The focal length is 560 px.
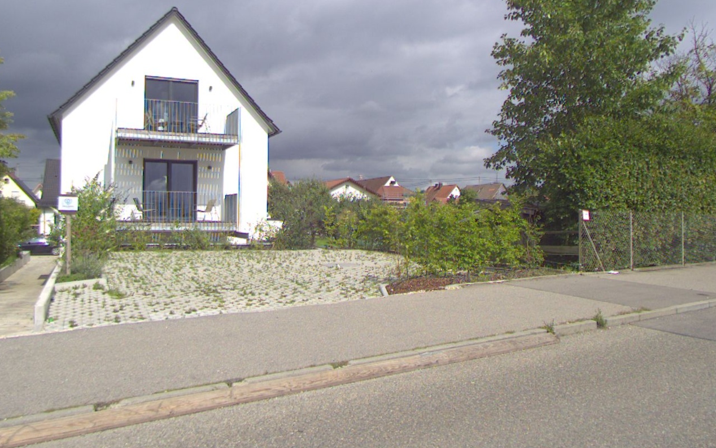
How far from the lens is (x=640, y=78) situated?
16.5m

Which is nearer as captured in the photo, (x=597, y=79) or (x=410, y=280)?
(x=410, y=280)

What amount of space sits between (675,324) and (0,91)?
16.6 metres

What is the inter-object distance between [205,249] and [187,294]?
23.0ft

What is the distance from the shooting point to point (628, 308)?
7964mm

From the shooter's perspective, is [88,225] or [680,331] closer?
[680,331]

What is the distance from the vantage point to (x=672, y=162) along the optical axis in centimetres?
1466

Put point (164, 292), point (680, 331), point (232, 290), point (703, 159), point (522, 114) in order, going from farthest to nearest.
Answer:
point (522, 114) → point (703, 159) → point (232, 290) → point (164, 292) → point (680, 331)

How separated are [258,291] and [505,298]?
11.6 feet

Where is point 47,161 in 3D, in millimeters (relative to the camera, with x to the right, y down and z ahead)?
(-32847, -6237, 55258)

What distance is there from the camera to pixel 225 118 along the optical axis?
20019 mm

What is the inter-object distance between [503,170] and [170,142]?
11551 millimetres

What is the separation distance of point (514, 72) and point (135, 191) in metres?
13.0

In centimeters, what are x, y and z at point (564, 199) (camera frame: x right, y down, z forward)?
(443, -54, 1270)

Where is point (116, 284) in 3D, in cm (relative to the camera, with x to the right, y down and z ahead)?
(-375, 91, 831)

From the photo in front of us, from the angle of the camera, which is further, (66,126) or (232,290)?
(66,126)

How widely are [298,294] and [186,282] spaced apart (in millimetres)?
1981

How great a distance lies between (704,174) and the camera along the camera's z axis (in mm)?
15816

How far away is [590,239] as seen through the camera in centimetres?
1267

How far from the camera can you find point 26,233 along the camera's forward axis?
43.3 m

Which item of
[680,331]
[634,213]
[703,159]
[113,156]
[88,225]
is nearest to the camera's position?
[680,331]

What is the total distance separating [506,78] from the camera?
585 inches

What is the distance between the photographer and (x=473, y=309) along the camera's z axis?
7289 mm
